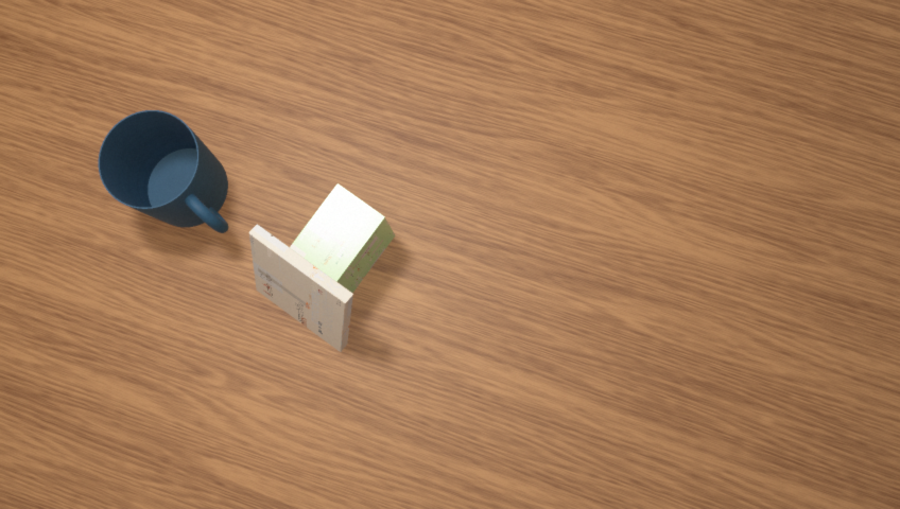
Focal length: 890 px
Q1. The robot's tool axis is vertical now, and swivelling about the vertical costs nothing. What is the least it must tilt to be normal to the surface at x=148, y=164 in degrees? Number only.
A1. 87

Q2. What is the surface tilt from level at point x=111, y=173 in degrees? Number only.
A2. 88

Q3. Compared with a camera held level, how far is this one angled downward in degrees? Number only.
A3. 79

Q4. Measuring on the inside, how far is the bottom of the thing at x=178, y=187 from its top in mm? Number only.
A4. 85

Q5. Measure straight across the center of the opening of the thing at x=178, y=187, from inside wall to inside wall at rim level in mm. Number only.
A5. 76

